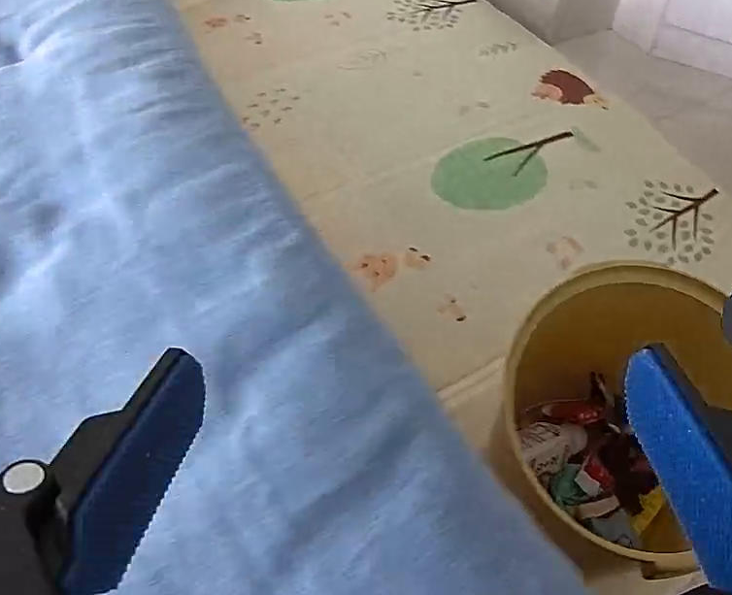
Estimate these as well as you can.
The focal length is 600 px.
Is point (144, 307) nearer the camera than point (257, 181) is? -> Yep.
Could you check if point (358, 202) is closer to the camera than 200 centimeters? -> Yep.
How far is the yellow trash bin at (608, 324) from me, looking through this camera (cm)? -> 57.6 centimeters.
